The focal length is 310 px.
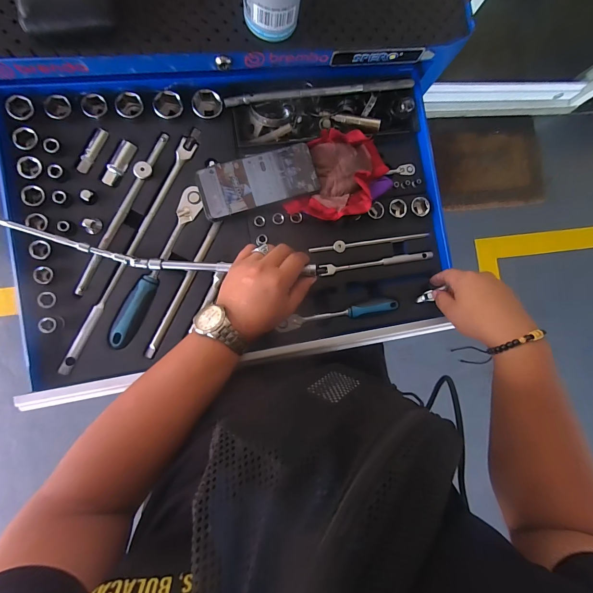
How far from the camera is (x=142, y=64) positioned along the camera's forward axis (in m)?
0.41

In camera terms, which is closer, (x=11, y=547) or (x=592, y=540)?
(x=11, y=547)

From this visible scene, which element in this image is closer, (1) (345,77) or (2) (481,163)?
(1) (345,77)

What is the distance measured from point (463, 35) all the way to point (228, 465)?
580 millimetres

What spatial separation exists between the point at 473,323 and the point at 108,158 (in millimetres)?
515

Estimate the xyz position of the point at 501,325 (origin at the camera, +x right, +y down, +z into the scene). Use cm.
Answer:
(22.8, 3.2, 34.5)

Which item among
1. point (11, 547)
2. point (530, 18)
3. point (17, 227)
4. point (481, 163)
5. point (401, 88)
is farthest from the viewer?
point (530, 18)

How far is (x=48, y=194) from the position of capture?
395 mm

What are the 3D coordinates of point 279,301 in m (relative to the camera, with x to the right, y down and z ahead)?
(-0.019, 0.006, 0.361)

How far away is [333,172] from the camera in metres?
0.45

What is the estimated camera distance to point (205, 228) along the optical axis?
1.433ft

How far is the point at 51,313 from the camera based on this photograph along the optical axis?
39.3 cm

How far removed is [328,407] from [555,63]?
7.555 ft

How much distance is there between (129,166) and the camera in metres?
0.42

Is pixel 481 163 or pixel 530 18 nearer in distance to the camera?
pixel 481 163

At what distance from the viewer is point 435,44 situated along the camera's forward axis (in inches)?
16.64

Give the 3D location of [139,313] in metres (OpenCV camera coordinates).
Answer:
(-0.211, 0.023, 0.416)

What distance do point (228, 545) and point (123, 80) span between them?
0.53m

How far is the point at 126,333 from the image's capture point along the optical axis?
41.2cm

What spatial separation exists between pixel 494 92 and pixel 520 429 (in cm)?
184.0

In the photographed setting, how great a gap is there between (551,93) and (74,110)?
1936 mm

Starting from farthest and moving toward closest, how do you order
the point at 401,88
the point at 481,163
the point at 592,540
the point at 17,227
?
1. the point at 481,163
2. the point at 401,88
3. the point at 17,227
4. the point at 592,540

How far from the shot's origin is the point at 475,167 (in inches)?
53.15
